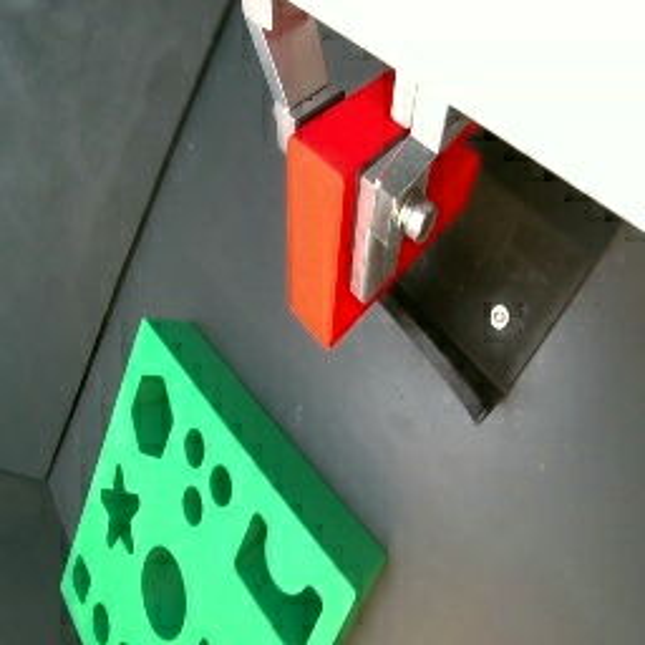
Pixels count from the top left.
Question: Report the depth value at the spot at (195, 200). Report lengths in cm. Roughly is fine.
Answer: 37

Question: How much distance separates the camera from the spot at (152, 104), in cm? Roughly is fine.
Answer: 36

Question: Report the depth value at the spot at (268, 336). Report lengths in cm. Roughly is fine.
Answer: 32

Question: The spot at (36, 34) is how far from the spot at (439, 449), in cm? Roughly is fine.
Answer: 41

